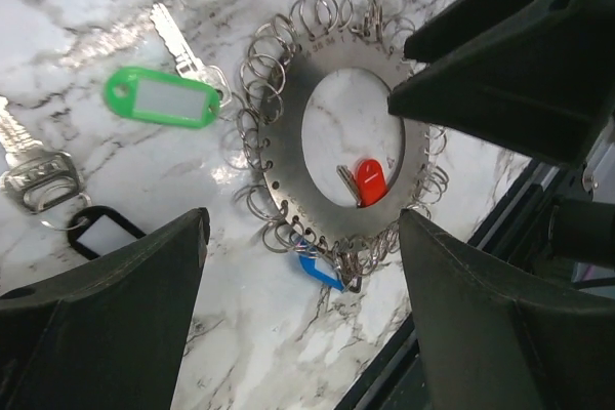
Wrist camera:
<question>do i go right to grab the green-tagged key at <142, 94>?
(A) No
(B) Yes</question>
<answer>A</answer>
<question>How much further along its pointing direction must the tool tip go to reach the level of the red-tagged key at <370, 179>?
(A) 5.3 in
(B) 16.3 in
(C) 9.3 in
(D) 3.1 in</question>
<answer>D</answer>
<question>side-to-side offset of the red-tagged key at <370, 179> from fingertips
(A) right 1.5 in
(B) left 1.5 in</question>
<answer>A</answer>
<question>What's the forward offset of the stiff silver key at <190, 67> from the fingertips along the tool axis?
(A) 2.9 in
(B) 1.6 in</question>
<answer>A</answer>
<question>Is the stiff silver key at <190, 67> on the gripper's right or left side?
(A) right
(B) left</question>
<answer>B</answer>
<question>Along the approach axis, how far is the green-tagged key at <142, 94> ahead of the jaws?
(A) 0.7 in
(B) 0.4 in
(C) 1.2 in
(D) 2.1 in</question>
<answer>D</answer>
